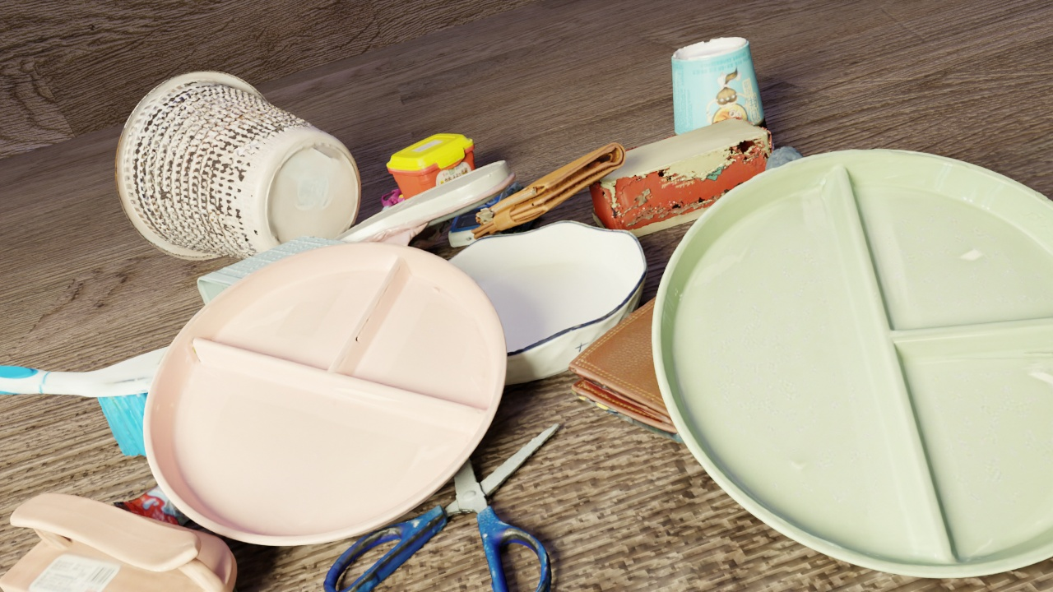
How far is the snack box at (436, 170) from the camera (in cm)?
89.1
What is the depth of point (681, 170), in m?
0.684
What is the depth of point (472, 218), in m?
0.820
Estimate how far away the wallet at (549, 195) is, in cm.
68.6
